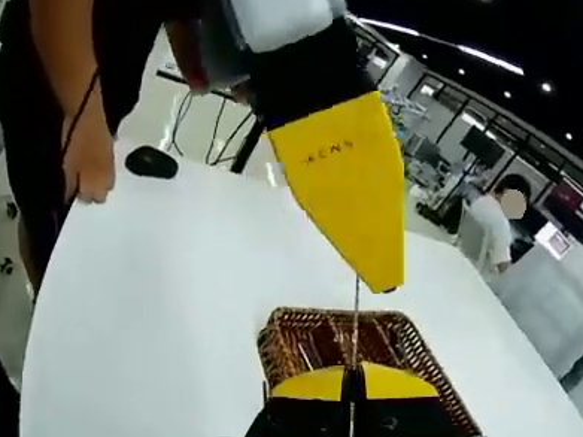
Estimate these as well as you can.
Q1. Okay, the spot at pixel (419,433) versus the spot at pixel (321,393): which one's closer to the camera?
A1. The spot at pixel (419,433).

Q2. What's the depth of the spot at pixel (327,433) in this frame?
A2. About 2.7 inches.

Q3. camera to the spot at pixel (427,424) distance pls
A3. It's 2.6 inches away.

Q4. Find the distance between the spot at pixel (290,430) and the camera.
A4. 2.8 inches from the camera.

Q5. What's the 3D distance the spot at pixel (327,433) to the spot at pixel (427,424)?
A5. Around 1.1 inches, point to point.

